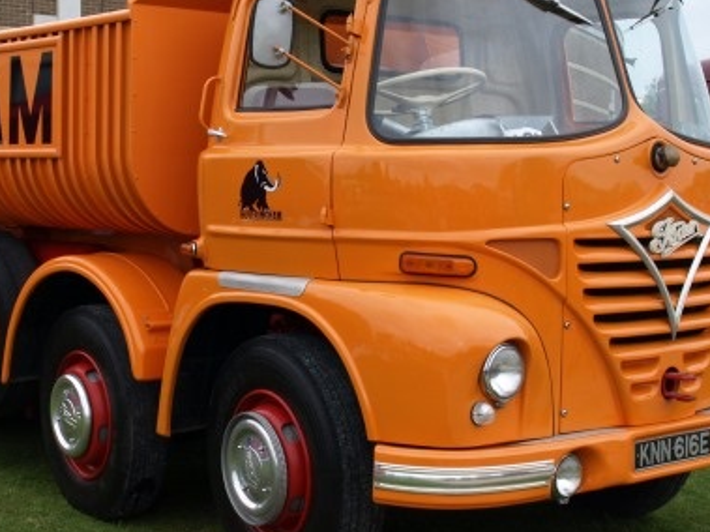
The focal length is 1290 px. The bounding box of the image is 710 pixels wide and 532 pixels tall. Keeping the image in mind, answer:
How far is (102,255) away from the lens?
6274 millimetres

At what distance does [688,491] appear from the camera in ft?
22.7

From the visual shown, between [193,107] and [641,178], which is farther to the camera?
[193,107]

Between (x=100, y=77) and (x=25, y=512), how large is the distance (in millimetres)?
2162

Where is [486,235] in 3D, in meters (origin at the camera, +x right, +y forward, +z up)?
(0.46, 4.62, 0.11)

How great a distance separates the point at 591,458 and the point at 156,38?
2763 mm

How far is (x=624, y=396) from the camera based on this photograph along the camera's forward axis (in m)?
4.85

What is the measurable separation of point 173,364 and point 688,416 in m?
2.11

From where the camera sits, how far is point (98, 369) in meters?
6.07

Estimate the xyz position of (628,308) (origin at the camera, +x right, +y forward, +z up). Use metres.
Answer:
(1.00, 4.83, -0.15)

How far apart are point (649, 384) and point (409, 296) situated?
40.2 inches

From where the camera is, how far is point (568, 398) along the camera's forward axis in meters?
4.72

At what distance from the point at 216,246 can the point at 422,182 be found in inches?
46.5

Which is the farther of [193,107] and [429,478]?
[193,107]

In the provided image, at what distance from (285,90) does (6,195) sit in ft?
7.03

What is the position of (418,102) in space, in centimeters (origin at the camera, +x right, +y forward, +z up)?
(24, 490, 62)

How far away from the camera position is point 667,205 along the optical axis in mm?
4949

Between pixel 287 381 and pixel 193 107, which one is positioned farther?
pixel 193 107

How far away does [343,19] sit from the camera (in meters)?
5.23

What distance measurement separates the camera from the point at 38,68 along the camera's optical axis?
6487mm

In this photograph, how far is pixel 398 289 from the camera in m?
4.69
